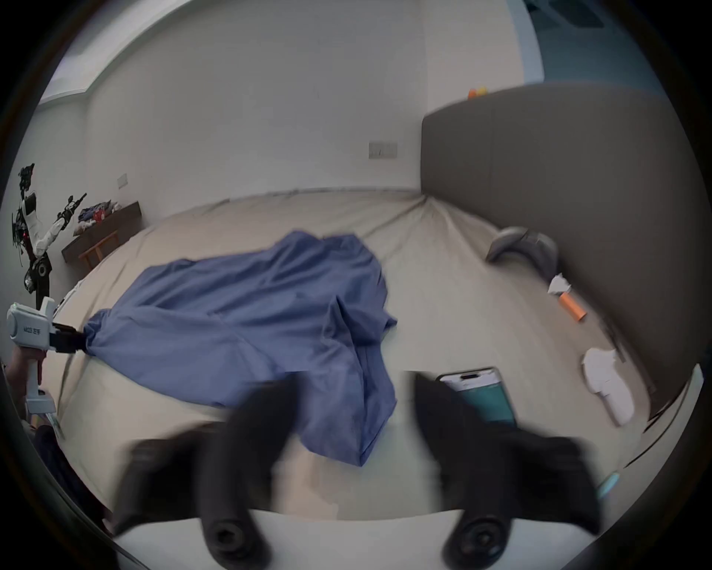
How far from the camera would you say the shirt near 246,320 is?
approximately 24.6 cm
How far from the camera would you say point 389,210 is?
approximately 72.2 cm
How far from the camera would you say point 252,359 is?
approximately 19.4 cm
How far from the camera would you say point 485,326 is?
approximately 25.4 cm
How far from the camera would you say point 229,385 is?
approximately 16.6 cm
